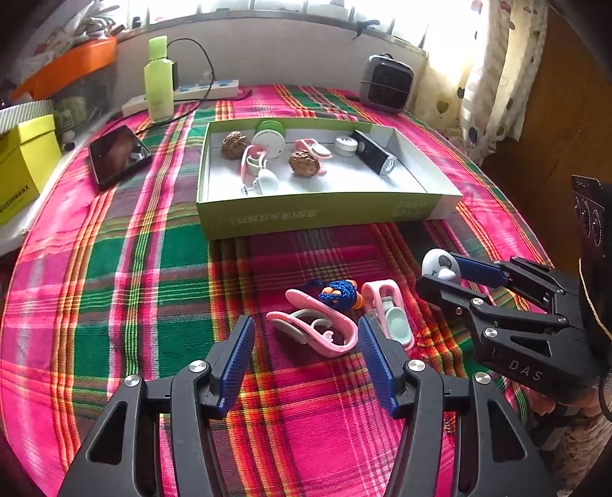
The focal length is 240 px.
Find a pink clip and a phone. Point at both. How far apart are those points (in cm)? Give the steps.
Pink clip: pixel (302, 332), depth ≈ 12.6 cm
Phone: pixel (118, 154), depth ≈ 20.3 cm
Difference in the image plane ≈ 29.2 cm
Depth difference = 20.3 - 12.6 = 7.7 cm
Straight-line distance = sqrt(difference in the image plane^2 + depth difference^2) = sqrt(29.2^2 + 7.7^2) = 30.2 cm
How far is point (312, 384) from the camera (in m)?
0.12
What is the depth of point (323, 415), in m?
0.11
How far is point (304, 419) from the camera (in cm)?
10.4
